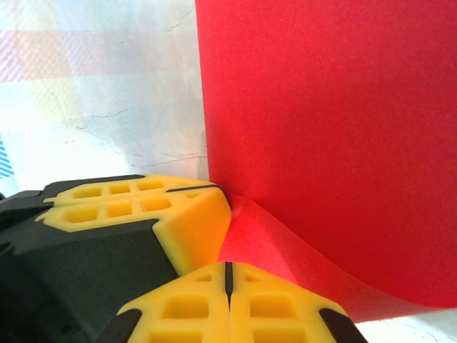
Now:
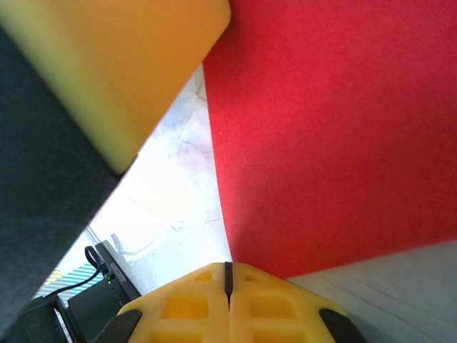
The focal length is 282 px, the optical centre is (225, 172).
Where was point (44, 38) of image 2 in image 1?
[182, 266]
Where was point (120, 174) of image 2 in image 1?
moved
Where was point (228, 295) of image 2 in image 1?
on the gripper
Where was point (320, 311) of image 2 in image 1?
on the gripper
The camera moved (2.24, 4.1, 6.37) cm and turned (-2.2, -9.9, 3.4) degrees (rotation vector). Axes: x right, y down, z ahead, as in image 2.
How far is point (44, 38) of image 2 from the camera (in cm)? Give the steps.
Same point in image 1: (182, 266)
Lens distortion: small
With the camera's turn undone = (182, 266) rotated by (2.2, 9.9, -3.4) degrees = (236, 254)
Disparity in y = 254 - 38 = 216 px
Pixels from centre = 254 - 172 = 82 px
Depth = (focal length × move down - pixels from centre × move ahead) / disparity = (282 × 4.1 - 82 × 6.37) / 216 = (1156.2 - 522.34) / 216 = 633.86 / 216 = 2.9 cm
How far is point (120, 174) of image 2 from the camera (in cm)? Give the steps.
Same point in image 1: it moved, so can't triangulate
Estimated depth ≈ 3.7 cm
